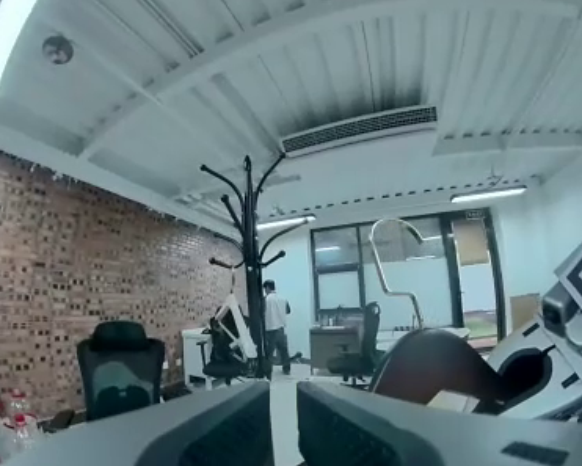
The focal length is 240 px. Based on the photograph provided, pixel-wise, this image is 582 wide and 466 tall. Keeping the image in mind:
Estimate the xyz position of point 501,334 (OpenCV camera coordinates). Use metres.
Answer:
(5.194, 2.386, 4.492)

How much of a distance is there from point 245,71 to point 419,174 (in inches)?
157.08

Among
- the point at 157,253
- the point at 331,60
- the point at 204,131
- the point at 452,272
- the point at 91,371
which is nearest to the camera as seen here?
the point at 91,371

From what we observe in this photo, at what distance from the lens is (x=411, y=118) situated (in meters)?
2.511

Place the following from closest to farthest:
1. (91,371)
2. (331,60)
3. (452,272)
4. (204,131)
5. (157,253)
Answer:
(91,371)
(331,60)
(204,131)
(157,253)
(452,272)

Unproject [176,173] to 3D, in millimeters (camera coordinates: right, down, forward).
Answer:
(-2057, -1106, 4056)

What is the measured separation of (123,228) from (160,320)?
1.791 meters

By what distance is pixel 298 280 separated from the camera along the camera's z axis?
652.7cm

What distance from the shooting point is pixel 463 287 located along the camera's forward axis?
5.226 m

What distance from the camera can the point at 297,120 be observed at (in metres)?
3.154

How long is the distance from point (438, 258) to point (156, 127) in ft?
21.651

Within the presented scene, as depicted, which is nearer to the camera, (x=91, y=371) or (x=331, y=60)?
(x=91, y=371)

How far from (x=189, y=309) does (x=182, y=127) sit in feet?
11.442

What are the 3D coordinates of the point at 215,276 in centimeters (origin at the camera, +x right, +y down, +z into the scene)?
(-183.5, 105.6, 559.9)

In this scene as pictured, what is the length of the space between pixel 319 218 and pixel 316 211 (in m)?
0.240

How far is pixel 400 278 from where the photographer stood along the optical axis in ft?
19.239

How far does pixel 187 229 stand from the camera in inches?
195.82

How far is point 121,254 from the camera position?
11.144 ft

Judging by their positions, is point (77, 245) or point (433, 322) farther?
point (433, 322)

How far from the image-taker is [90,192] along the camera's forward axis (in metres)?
3.012

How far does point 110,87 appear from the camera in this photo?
7.125 ft

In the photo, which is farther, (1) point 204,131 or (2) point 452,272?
(2) point 452,272

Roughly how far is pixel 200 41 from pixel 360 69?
5.502 feet
